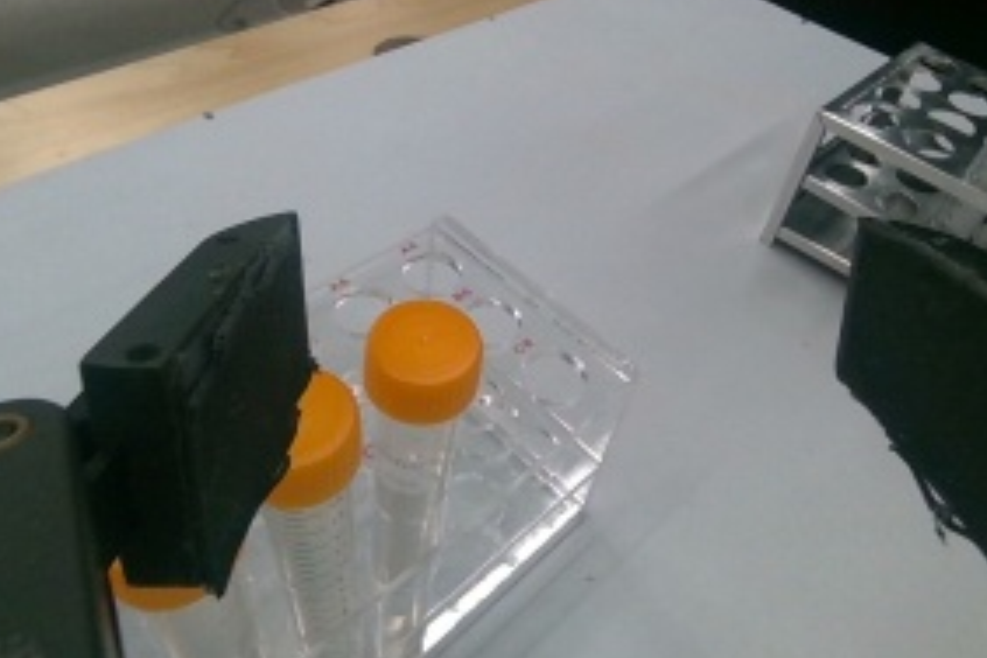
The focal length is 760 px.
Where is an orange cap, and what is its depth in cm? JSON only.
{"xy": [421, 358], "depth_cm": 13.2}
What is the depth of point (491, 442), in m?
0.18
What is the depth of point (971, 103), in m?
0.32
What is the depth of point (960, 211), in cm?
29.2
